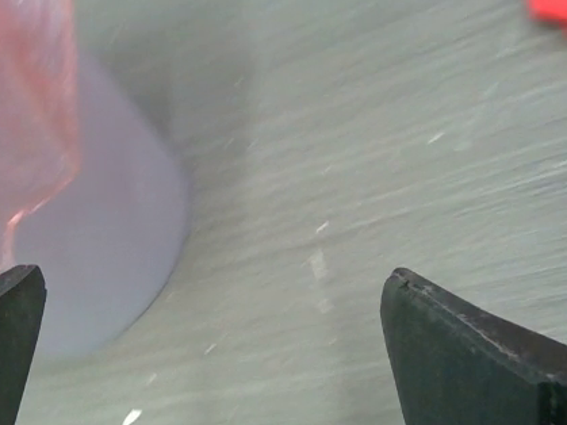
What's the distance between the bin at pixel 112,244 and the spot at pixel 416,35? Tell me briefly. About 23.8 centimetres apart.
hey which is further back, the spot at pixel 29,153 or the bin at pixel 112,244
Tell me briefly. Farther: the bin at pixel 112,244
What distance is the spot at pixel 194,152 from the camera at? Answer in a sentence. The camera is 42.9 centimetres from the spot at pixel 194,152.
Compute the depth of the spot at pixel 360,244 in camera coordinates. Answer in a sentence. The depth is 34.8 centimetres.
What distance is there between the spot at pixel 29,153 and the spot at pixel 194,152? Tell me briefly. About 18.2 centimetres, straight-line.
Could you work out the distance between the spot at pixel 292,279 and the spot at pixel 286,159? Tell me briefly. ~8.5 centimetres
What is the direct line distance between the spot at pixel 238,333 and the spot at pixel 360,244? Answer in a sentence. That's roughly 9.0 centimetres.
distance from camera to the spot at pixel 292,279? Answer in a sentence. It's roughly 35.5 centimetres from the lens.
